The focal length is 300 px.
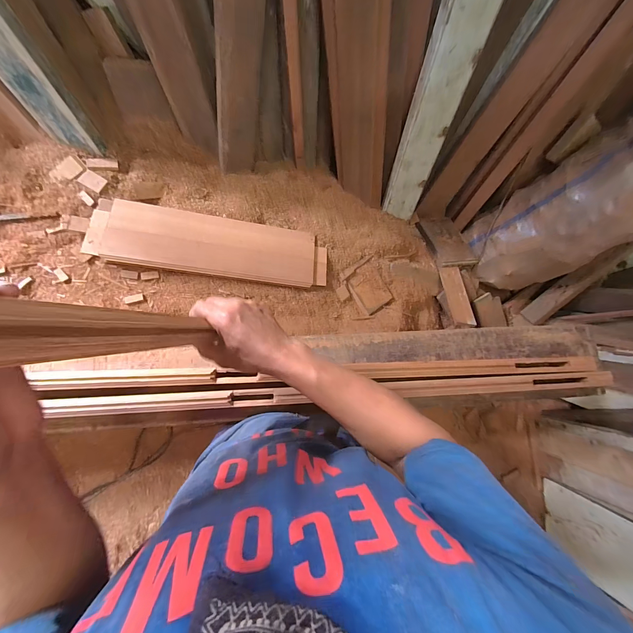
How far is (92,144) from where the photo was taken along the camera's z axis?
0.898 metres

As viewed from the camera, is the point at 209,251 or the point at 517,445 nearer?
the point at 209,251

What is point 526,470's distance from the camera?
1577mm

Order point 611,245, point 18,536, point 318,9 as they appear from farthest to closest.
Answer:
point 611,245 > point 318,9 > point 18,536

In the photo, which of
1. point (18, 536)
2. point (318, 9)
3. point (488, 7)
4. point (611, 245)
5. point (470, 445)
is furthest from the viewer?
point (470, 445)

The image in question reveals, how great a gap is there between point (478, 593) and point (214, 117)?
119.2cm

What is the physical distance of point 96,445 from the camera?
124.8 cm

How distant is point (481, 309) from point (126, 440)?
170.8cm

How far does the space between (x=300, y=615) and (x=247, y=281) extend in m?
0.861

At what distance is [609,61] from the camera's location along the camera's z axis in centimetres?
96.5

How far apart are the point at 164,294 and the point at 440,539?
0.897 meters

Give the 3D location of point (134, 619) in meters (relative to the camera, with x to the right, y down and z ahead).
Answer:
(-0.120, 0.198, 0.195)

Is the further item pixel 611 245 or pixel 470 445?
pixel 470 445

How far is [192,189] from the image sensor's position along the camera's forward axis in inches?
39.48

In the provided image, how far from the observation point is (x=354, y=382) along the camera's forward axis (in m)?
0.394

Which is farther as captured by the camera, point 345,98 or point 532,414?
point 532,414

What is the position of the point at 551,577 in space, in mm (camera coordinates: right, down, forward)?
(158, 175, 199)

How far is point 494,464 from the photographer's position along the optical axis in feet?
5.208

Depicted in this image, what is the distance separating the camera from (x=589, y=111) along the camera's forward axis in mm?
1053

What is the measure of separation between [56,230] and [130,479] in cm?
104.6

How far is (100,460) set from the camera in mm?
1265

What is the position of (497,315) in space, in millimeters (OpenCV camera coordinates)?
(806, -5, 1324)

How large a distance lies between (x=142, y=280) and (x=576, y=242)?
1.444 m
